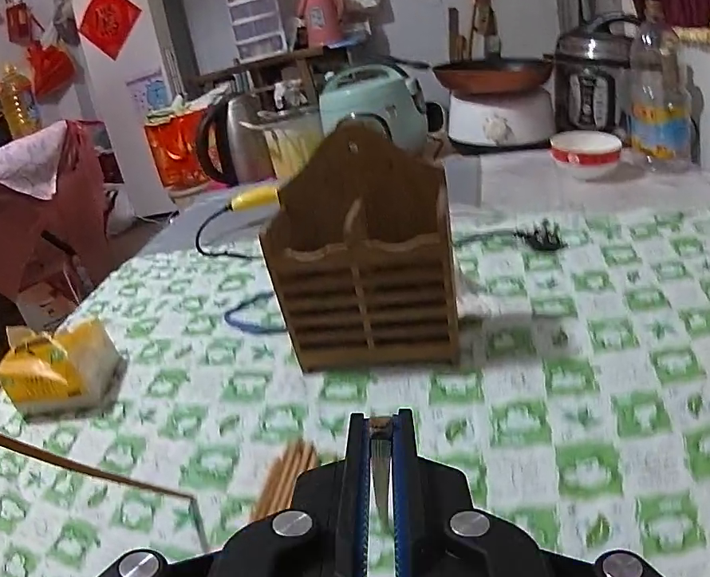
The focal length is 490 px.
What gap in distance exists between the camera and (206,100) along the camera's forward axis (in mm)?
1933

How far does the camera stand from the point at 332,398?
0.400 metres

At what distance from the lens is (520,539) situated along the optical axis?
7.1 centimetres

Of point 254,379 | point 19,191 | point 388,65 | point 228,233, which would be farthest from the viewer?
point 19,191

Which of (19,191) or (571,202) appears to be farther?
(19,191)

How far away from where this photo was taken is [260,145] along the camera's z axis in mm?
1120

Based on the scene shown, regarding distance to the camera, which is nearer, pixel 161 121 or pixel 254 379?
pixel 254 379

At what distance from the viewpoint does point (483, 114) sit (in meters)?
0.882

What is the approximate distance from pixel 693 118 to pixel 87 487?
1.185 metres

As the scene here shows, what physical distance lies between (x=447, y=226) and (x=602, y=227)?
0.307 m

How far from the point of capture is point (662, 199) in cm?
59.7

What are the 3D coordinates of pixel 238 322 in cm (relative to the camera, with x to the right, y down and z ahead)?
(-12.8, 3.7, 52.6)

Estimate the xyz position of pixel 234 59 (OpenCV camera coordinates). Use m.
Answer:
(-0.669, -1.246, 2.417)

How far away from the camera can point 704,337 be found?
0.349 m

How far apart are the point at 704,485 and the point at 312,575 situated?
0.297 meters

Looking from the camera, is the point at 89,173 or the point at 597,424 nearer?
the point at 597,424

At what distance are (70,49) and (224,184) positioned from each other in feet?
7.379

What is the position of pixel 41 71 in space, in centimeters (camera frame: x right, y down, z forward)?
(-189.2, -130.5, 229.7)

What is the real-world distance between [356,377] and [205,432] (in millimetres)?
140

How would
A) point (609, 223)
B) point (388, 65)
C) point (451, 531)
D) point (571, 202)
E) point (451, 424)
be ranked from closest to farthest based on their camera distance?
point (451, 531) → point (451, 424) → point (609, 223) → point (571, 202) → point (388, 65)

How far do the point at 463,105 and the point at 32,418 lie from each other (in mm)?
894

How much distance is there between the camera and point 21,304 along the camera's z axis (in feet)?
5.671

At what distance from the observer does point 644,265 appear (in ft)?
1.530
